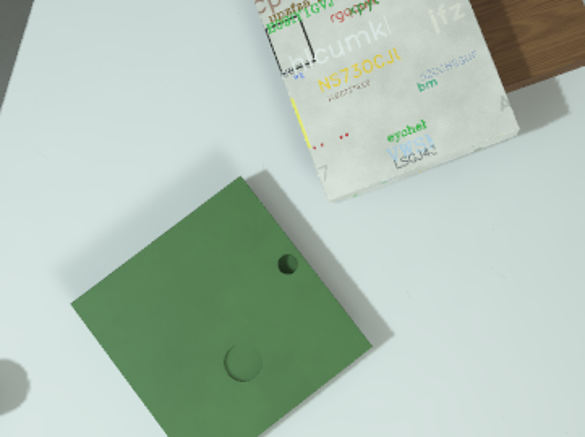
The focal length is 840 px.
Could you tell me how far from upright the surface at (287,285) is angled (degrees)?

90°

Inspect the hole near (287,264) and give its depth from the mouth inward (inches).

0.4 inches

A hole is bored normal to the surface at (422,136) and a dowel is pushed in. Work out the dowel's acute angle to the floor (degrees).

74°

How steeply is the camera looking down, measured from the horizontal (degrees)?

83°

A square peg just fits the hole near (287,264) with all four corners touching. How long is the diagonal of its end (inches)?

0.6 inches

